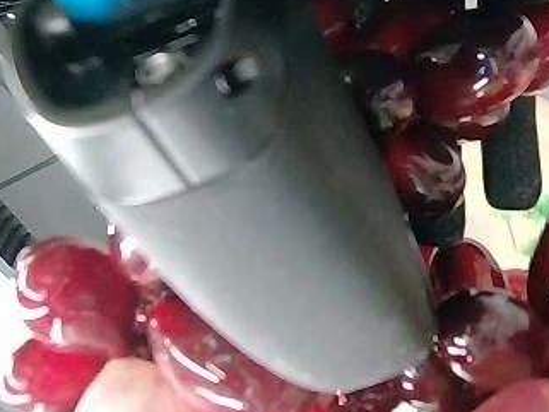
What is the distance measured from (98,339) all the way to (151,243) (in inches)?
1.85

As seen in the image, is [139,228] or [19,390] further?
[19,390]

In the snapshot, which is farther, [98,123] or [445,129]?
[445,129]

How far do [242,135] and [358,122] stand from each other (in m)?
0.03

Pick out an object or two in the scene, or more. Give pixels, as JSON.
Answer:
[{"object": "red grapes", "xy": [469, 382]}]

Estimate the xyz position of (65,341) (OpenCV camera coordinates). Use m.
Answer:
(-0.037, 0.024, 0.108)

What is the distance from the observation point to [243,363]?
90 millimetres

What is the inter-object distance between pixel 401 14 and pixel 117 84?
0.06 m

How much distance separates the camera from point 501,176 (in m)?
0.13

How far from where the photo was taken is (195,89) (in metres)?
0.05

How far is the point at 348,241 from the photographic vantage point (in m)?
0.07

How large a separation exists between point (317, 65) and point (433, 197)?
0.168 feet

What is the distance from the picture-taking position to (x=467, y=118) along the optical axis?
95 millimetres

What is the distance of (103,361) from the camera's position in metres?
0.11

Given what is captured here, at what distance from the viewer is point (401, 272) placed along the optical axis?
0.08 meters

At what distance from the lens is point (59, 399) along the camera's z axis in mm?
109

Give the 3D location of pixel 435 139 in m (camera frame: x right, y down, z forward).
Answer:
(0.031, -0.013, 0.097)
